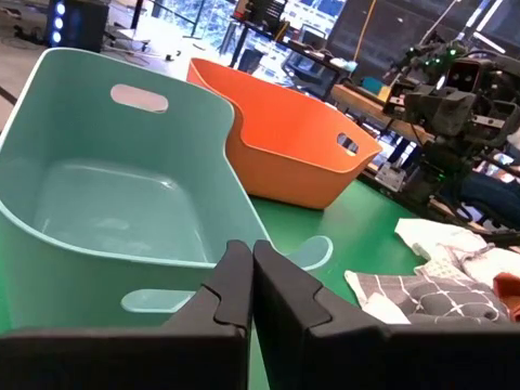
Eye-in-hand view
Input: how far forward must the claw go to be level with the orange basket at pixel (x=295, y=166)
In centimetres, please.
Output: 35.0 cm from the fingertips.
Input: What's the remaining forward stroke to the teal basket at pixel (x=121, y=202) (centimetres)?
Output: Around 24.4 cm to go.
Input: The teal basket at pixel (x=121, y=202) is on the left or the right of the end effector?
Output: For the teal basket at pixel (x=121, y=202), it's left.
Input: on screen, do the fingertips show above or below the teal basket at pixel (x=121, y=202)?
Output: In the photo, the fingertips are below the teal basket at pixel (x=121, y=202).
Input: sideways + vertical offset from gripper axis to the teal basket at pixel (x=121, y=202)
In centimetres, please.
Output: To line the gripper up with the teal basket at pixel (x=121, y=202) in its own frame, it should move 10.9 cm to the left and 7.3 cm down.
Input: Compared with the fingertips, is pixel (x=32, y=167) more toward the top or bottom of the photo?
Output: Pixel (x=32, y=167) is nearer the top of the photo than the fingertips.
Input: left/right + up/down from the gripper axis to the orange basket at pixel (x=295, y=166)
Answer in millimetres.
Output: Move the gripper 92 mm to the right and 62 mm down.
